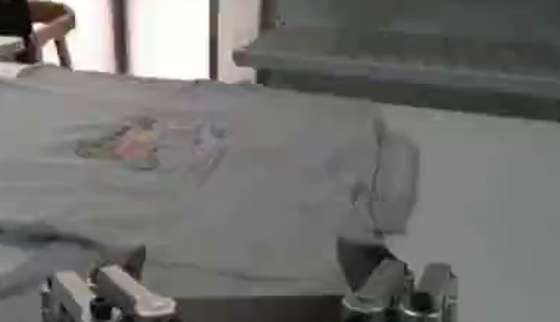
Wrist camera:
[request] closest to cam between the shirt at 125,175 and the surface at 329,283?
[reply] The surface at 329,283.
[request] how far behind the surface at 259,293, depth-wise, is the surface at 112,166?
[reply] 15.5 centimeters.
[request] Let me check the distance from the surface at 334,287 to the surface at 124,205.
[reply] 18.3 centimeters.
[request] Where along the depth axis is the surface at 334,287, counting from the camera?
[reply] 30.7 centimeters.
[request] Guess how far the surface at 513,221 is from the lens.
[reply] 40.7 centimeters.
